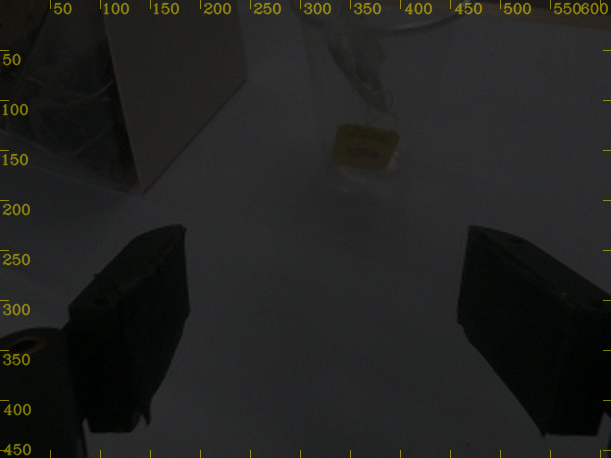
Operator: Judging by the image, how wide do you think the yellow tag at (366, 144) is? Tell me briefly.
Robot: Approximately 27 millimetres.
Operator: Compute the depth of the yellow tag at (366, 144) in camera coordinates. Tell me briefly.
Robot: 196 millimetres or so.
